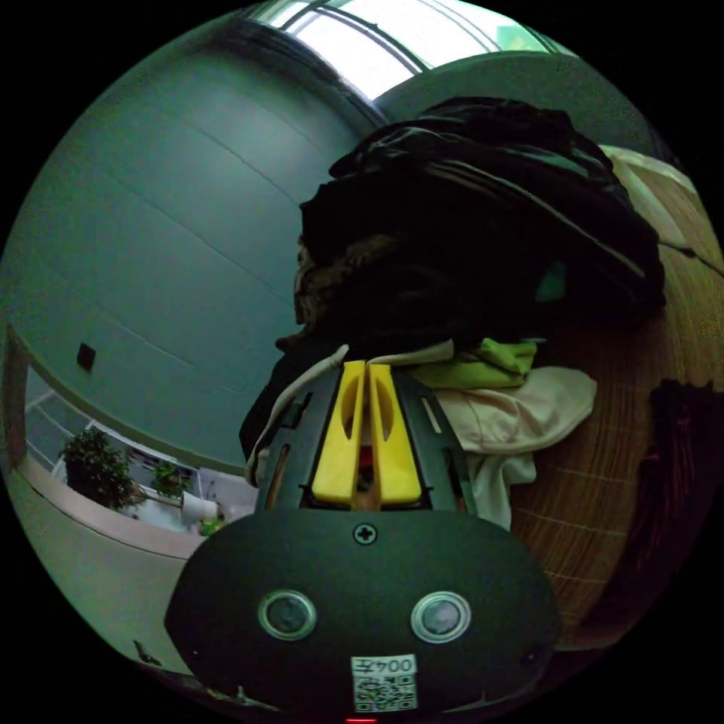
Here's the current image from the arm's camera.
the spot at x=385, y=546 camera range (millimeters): 44
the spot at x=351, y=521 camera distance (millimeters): 49
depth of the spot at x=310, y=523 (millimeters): 48
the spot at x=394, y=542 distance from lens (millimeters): 45
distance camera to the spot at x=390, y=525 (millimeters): 48
